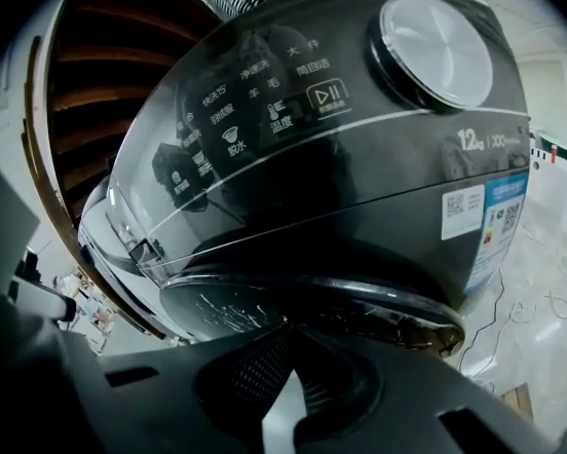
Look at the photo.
- The control panel near (268, 111) — depth? No need to be exact. Say it as you would aloud.
- seven centimetres
- Point (243, 202) or point (412, 199): which one is farther away from the camera?
- point (243, 202)
- Could you estimate how far point (164, 183) is from the camera? No need to be exact. Say it as you would aloud.
- eleven centimetres
- Range to point (188, 241)? No need to be exact. Say it as you would aloud.
- fourteen centimetres
- Depth reading at point (202, 250)? No need to be exact. Say it as you would aloud.
- fourteen centimetres
